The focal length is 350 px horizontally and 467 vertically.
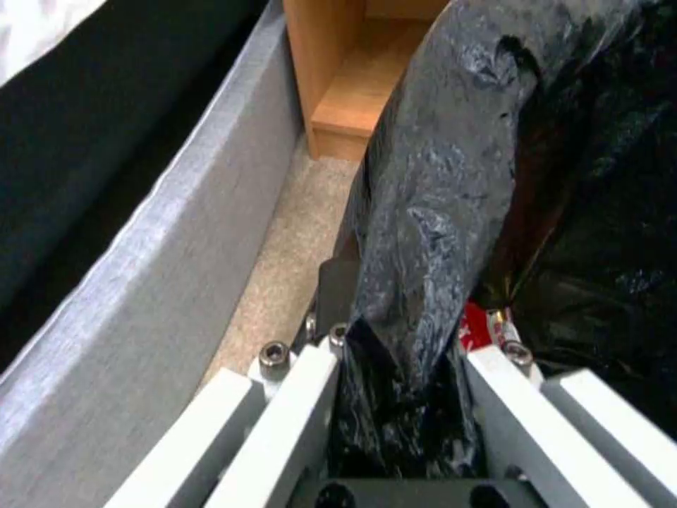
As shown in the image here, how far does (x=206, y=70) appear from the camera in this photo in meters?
0.477

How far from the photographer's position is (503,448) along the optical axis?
76mm

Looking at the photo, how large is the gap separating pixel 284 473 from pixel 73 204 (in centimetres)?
35.9

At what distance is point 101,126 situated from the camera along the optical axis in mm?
332

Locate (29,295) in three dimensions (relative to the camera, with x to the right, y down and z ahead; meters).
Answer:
(-0.284, 0.029, 0.310)

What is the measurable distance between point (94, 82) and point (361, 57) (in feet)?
1.597

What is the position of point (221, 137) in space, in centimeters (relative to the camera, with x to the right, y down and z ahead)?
(-14.9, -11.1, 43.4)

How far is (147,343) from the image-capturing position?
0.367 metres

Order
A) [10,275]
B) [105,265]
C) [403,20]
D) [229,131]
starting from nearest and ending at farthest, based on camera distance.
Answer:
[10,275], [105,265], [229,131], [403,20]

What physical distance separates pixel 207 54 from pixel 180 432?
1.513ft

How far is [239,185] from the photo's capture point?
1.566ft

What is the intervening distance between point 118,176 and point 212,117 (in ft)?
0.425

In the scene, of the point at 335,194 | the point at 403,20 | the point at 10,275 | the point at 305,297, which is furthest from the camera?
the point at 403,20

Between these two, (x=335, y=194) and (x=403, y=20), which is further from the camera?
(x=403, y=20)

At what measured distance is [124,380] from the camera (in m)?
0.350

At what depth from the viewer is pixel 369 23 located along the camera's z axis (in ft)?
2.437

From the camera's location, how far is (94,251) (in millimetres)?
347

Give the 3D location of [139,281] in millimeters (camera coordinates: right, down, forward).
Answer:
(-201, 22, 343)

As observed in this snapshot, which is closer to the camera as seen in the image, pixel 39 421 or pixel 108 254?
pixel 39 421

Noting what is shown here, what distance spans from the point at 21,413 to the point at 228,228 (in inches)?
9.88

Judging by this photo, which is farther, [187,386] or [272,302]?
[272,302]

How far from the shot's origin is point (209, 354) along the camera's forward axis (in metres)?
0.470

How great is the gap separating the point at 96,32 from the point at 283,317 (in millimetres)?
326
